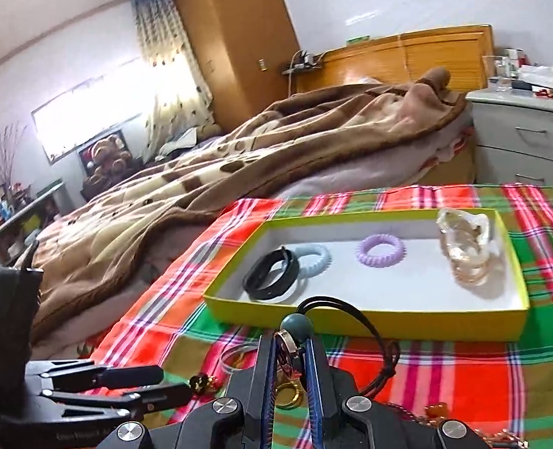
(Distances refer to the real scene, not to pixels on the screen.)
Question: What is the distance between the point at x=77, y=123 and the point at x=339, y=223, measured point to point? Answer in a sentence.
Answer: I'd say 2.71 m.

Question: I want the depth gap: how far behind the point at x=363, y=340 is the point at x=163, y=59? Answer in a sentence.
Answer: I'd say 2.06 m.

Question: depth of the point at x=163, y=16
Tell me briefly.
Answer: About 2.12 m from the camera.

Question: Tell me how far into the scene the point at x=339, y=223 sits, measured from the camera. Tell me briefly.
Answer: Looks like 0.35 m.

Question: Depth estimate for the point at x=363, y=78, please. Tell me briefly.
Answer: Roughly 1.55 m.

Question: How far does the point at x=529, y=199 lie from the point of view of this shot? Answer in a sentence.
Answer: I'd say 0.31 m.

Question: Need depth of the point at x=77, y=123 from the camera. Answer in a sentence.
Answer: The camera is 2.17 m from the point at x=77, y=123.

Question: Quick check: how far is the point at x=363, y=340 from the point at x=363, y=78? Answer in a sentence.
Answer: It's about 1.67 m.

